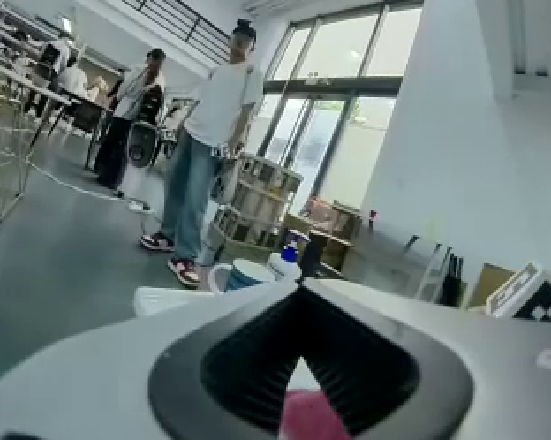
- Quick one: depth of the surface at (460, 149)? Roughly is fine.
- The depth is 2.36 metres.
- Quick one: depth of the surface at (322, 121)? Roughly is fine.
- The depth is 4.06 metres.
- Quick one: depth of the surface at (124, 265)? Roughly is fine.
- The depth is 1.59 metres.
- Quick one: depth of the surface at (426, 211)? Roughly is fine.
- The depth is 2.55 metres.
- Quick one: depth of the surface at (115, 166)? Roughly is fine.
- The depth is 3.12 metres.
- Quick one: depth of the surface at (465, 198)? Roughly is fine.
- The depth is 2.30 metres.
